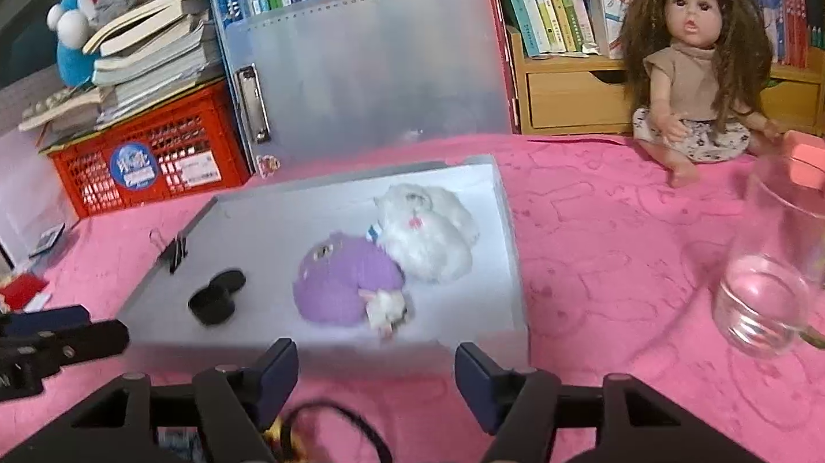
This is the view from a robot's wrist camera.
Input: Verify: width of the purple plush at (342,267) > 30 millimetres?
Output: yes
Input: Work out how far the purple plush at (342,267) is from the camera's viewpoint. Give it in mm.
Output: 282 millimetres
Input: Estimate the distance between the camera and the doll at (695,41). Give it in mm.
Output: 310 millimetres
Input: Can you tell how far the white plush at (429,233) is from the camera, in mm?
Output: 275 millimetres
Input: Can you measure the white plush at (429,233) to the purple plush at (342,267), in mm?
Output: 61 millimetres
